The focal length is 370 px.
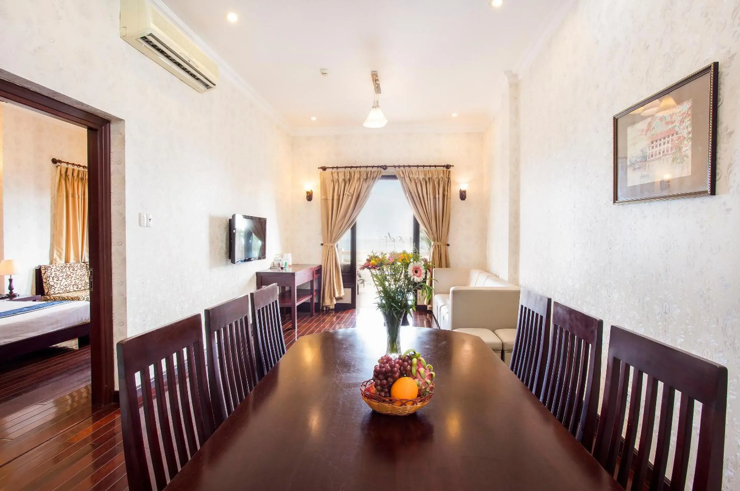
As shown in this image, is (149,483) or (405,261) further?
(405,261)

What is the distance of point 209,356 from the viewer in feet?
4.23

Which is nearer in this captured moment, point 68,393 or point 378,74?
point 68,393

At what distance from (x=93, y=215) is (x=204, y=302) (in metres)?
1.31

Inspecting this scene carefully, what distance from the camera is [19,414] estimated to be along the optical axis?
8.11 ft

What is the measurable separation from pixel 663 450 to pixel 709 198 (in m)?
1.15

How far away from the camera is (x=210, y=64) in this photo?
3277 mm

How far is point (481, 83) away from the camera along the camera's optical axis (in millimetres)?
4242

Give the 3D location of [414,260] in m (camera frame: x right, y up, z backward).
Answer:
(0.20, -0.07, -1.60)

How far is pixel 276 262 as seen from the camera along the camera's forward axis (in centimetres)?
545

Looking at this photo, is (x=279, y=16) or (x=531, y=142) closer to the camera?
(x=279, y=16)

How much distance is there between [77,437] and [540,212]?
3775 mm

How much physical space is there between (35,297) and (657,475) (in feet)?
19.2

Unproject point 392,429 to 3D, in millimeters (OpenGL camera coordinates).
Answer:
(64, -514, -1022)

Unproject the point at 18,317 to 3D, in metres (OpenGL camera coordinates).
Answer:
(-3.24, -0.67, -3.37)

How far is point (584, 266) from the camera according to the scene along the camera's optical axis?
8.01 ft

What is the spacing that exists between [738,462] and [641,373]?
89 centimetres

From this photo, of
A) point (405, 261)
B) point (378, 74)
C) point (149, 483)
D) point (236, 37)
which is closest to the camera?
point (149, 483)

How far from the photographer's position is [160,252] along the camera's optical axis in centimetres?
291

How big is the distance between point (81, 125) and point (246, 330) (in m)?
1.98

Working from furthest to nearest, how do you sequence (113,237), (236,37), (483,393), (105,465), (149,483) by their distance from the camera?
(236,37) > (113,237) > (105,465) > (483,393) > (149,483)

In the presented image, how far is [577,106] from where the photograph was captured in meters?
2.56

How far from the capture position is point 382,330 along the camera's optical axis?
2014mm
